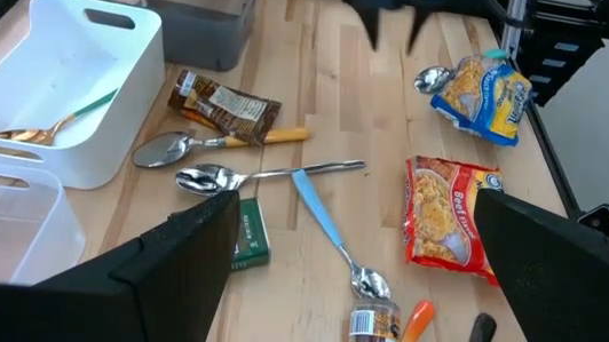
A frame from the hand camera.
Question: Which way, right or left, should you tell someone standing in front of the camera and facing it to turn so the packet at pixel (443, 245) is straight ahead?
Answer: left

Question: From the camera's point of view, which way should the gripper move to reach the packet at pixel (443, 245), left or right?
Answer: right

